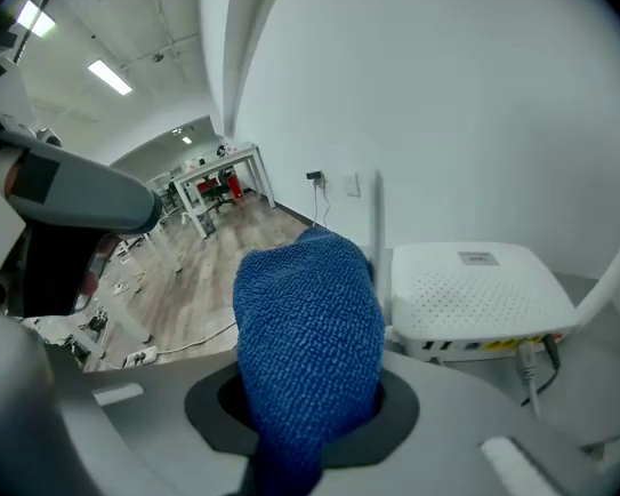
point (228, 322) range from camera	0.68m
point (228, 322)–point (163, 317) distance	0.54m
point (255, 140) distance to camera	1.66m
